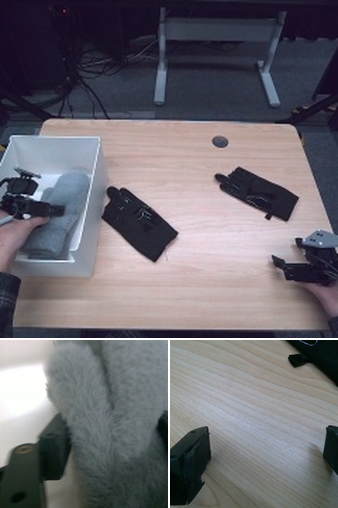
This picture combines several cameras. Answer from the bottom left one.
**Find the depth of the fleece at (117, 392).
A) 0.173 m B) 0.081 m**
B

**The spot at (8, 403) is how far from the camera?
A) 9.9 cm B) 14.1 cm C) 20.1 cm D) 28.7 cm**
B

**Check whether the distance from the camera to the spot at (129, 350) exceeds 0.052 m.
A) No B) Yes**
B

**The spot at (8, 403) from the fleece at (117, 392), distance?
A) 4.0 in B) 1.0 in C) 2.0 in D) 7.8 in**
A

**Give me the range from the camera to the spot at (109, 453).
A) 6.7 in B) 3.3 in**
B

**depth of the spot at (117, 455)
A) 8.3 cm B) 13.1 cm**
A

